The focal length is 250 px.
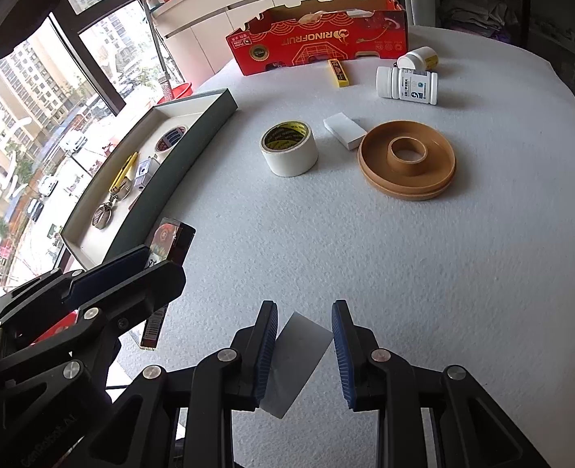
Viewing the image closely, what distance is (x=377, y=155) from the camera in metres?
0.196

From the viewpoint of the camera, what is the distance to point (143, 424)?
0.143 ft

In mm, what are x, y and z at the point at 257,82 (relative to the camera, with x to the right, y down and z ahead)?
(-52, -245, 354)

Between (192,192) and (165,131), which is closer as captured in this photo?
(192,192)

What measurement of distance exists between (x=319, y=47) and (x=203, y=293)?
0.380m

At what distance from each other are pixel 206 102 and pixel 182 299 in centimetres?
28.6

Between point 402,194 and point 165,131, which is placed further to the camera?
point 165,131

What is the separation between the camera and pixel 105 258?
200 millimetres

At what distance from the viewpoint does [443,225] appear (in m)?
0.156

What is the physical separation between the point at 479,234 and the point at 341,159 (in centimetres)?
13.3

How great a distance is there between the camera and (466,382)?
2.08 inches

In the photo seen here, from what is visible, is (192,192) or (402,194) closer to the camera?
(402,194)

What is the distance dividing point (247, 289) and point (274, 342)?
0.248 feet

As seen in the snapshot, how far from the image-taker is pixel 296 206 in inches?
7.96

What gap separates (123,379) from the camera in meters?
0.162

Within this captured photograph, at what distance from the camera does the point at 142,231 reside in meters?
0.238

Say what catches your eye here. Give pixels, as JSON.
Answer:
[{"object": "clear plastic card", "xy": [298, 362]}]

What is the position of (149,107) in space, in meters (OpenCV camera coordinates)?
(-0.768, -0.693, 1.097)
